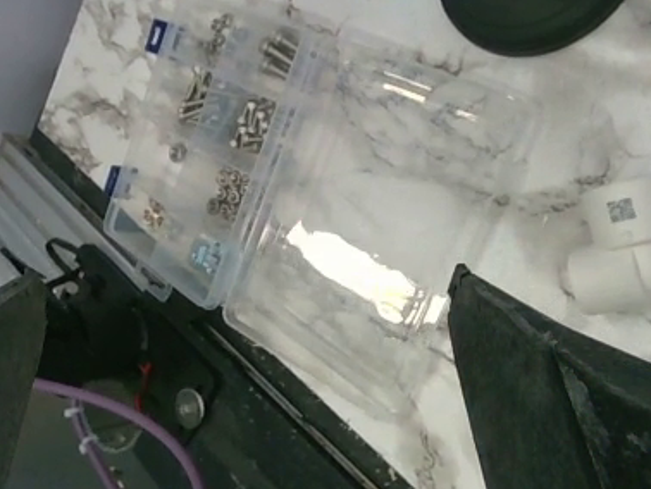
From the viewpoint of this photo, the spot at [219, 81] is 50 cm away.
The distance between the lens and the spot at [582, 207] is 36 cm.
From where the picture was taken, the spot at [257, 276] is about 48 cm away.
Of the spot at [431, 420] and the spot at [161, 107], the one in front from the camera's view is the spot at [431, 420].
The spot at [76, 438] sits 60 cm from the camera.
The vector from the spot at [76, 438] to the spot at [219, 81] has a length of 34 cm.
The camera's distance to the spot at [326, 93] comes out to 45 cm.
